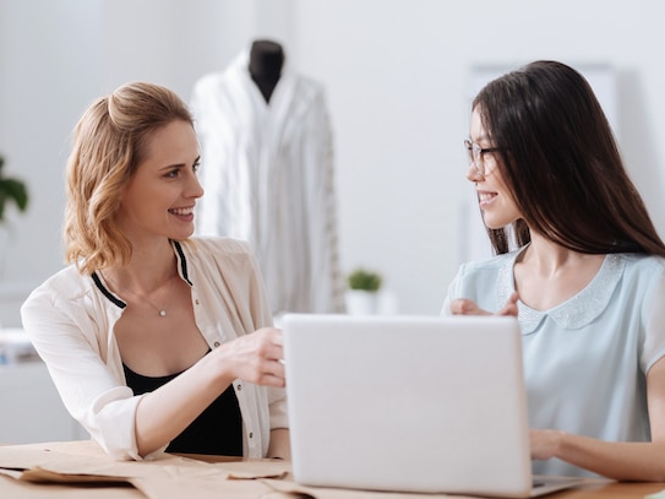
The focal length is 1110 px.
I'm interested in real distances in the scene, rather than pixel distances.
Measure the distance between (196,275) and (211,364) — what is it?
57 centimetres

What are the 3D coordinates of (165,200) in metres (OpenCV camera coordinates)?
(-0.34, -0.10, 2.29)

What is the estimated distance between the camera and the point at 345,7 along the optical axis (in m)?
5.76

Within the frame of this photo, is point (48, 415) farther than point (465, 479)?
Yes

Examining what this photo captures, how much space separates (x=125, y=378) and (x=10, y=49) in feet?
11.1

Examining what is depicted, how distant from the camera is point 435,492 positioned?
1.53 meters

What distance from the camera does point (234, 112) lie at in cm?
401

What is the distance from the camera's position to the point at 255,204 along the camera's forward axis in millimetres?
3992

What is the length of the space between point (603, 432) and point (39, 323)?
1.08 m

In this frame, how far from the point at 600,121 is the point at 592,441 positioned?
0.58m

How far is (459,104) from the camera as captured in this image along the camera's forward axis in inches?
215

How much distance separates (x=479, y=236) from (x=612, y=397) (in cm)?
337

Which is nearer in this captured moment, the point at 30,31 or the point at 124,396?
the point at 124,396

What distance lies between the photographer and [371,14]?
5.68 metres

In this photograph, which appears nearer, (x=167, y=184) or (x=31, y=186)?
(x=167, y=184)

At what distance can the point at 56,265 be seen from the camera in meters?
5.36

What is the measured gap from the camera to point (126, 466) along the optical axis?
5.98 feet

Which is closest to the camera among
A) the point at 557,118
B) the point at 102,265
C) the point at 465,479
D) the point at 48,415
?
the point at 465,479

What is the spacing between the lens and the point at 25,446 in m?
2.04

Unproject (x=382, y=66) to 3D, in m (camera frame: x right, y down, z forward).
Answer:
(0.26, -0.93, 5.66)

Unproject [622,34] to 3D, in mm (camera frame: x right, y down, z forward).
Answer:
(1324, -978, 5057)

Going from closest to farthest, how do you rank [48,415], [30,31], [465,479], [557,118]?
1. [465,479]
2. [557,118]
3. [48,415]
4. [30,31]

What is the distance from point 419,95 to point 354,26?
20.6 inches
